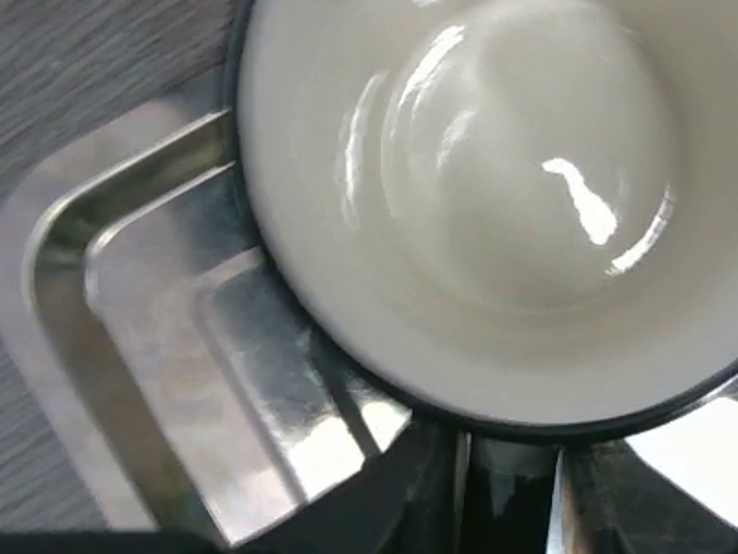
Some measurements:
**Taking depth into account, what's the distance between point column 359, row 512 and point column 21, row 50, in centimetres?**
17.7

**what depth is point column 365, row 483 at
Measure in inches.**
3.9

